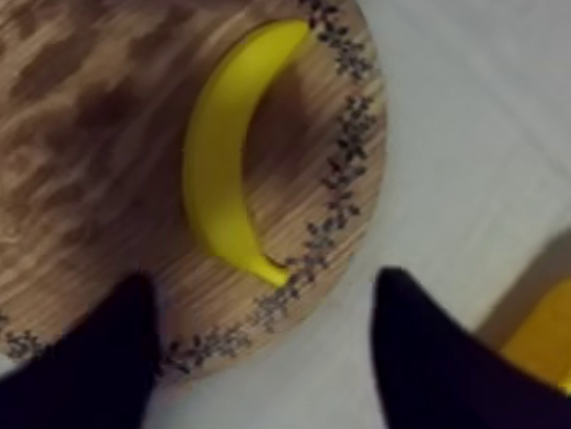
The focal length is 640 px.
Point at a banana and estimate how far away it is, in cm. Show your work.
Pixel: (253, 62)
Opposite edges: (231, 262), (251, 33)
Size in pixels = √((251 − 231)² + (262 − 33)²) = 230 px
Real size ≈ 12.2 cm
Distance = focal length × real size / size in pixels = 640 × 12.2 / 230 = 33.9 cm
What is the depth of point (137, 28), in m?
0.35
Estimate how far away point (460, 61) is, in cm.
37.7
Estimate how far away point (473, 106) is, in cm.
38.0
